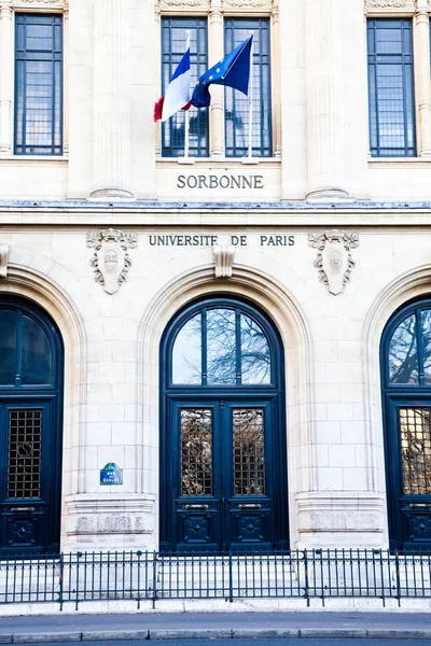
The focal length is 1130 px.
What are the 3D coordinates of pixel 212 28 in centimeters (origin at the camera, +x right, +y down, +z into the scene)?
(-7, -725, 2783)

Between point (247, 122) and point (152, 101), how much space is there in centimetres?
241

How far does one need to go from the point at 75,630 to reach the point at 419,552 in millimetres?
7943

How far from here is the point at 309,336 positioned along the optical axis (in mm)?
26125

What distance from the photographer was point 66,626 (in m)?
19.4

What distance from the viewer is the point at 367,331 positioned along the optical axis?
2625 centimetres

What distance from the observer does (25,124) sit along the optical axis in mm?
27469

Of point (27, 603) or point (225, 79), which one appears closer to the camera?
point (27, 603)

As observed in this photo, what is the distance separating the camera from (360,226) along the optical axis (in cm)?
2652

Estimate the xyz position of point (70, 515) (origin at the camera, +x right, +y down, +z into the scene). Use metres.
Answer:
(-3.20, 4.24, 24.94)

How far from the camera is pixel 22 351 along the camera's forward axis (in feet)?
86.5

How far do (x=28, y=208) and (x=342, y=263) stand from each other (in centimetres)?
735

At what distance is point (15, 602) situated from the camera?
21.1 metres

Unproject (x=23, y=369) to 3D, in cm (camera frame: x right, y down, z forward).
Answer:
(-449, 109, 2638)

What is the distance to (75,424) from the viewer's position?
2555cm

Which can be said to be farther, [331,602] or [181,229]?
[181,229]

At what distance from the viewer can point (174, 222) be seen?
2620cm

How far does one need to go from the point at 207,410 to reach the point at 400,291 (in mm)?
5349

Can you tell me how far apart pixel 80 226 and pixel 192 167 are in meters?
3.17

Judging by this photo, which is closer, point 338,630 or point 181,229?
point 338,630

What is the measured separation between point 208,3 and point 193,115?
112 inches
